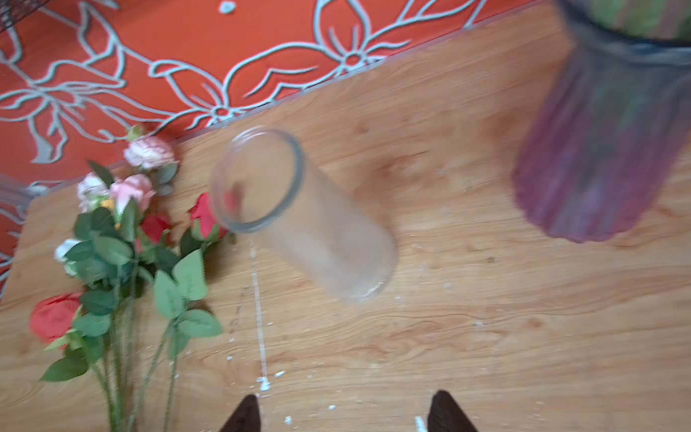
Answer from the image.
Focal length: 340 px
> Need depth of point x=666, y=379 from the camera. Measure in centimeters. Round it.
It's roughly 25cm from the lens.
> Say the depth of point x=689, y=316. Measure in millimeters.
Approximately 258mm.
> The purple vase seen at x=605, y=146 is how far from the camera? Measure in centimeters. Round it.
The depth is 20cm.
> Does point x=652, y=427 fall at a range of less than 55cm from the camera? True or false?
True.
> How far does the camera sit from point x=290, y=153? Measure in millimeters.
The depth is 208mm.
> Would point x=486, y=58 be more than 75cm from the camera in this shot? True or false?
False.
